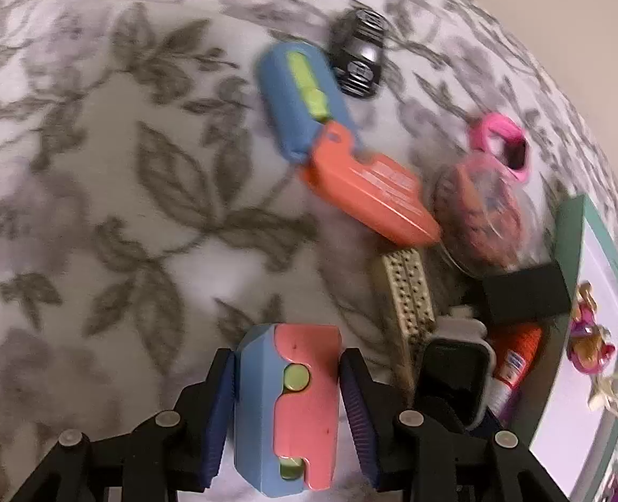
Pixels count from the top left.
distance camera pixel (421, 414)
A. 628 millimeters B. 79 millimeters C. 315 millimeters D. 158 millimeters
B

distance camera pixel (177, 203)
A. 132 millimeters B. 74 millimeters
A

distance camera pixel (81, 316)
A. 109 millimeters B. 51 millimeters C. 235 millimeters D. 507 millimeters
A

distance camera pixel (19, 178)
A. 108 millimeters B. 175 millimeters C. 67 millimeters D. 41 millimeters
A

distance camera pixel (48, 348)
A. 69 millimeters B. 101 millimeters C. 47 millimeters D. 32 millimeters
B

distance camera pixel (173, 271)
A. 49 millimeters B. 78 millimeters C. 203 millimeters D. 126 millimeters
D

